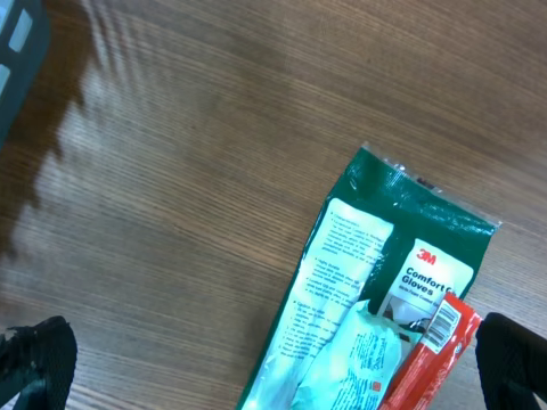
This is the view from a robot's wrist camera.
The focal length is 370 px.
- If the gripper sweeps from the far left of the camera view to the far right, does it pass the green package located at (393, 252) before or after passing its current position?
[a] before [b] after
- b
- Which sideways error, right or left from the camera's view, does the gripper have when the green package is the reference?
[a] left [b] right
- a
